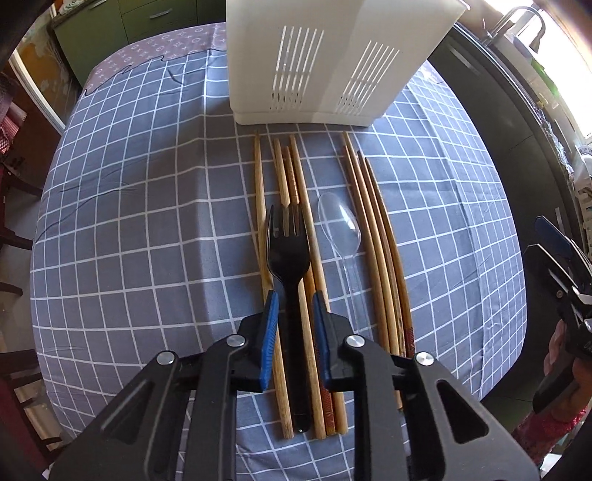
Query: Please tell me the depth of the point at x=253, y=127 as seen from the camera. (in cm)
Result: 17.2
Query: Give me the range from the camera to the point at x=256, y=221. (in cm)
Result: 15.6
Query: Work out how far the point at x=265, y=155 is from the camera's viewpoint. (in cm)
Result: 16.8
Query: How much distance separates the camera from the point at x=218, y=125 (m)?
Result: 0.167
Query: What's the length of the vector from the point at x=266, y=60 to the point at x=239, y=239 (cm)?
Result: 12.0
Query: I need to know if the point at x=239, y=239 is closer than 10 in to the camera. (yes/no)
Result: yes
